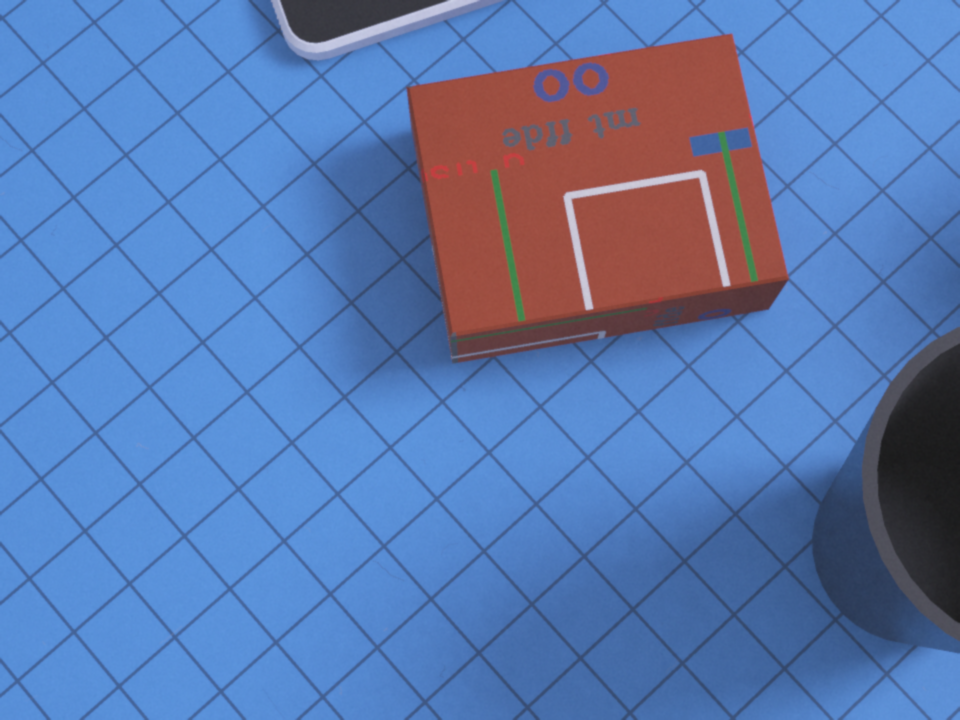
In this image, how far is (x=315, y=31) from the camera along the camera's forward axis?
434mm

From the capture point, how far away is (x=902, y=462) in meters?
0.410

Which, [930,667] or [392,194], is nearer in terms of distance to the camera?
[930,667]

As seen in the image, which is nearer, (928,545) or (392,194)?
(928,545)

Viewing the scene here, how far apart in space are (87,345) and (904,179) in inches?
8.86

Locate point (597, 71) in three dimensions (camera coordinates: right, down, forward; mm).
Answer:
(30, -74, 407)

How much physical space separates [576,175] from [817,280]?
7.5 cm

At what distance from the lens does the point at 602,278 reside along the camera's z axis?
1.293ft

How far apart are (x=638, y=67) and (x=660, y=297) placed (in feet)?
0.202

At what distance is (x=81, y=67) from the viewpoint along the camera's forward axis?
1.444ft

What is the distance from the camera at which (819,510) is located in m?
0.402

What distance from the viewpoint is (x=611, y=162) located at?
40.1cm

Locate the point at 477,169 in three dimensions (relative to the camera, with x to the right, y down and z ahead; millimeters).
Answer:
(-1, -48, 401)

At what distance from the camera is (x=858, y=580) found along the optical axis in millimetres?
347

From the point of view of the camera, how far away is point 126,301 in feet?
1.392

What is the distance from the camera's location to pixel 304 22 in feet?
1.424

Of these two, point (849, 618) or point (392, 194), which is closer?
point (849, 618)

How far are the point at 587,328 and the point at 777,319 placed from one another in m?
0.054

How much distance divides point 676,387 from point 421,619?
0.090 meters

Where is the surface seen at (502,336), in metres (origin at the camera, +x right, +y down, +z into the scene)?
(0.006, -0.006, 0.400)

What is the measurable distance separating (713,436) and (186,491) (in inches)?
5.45
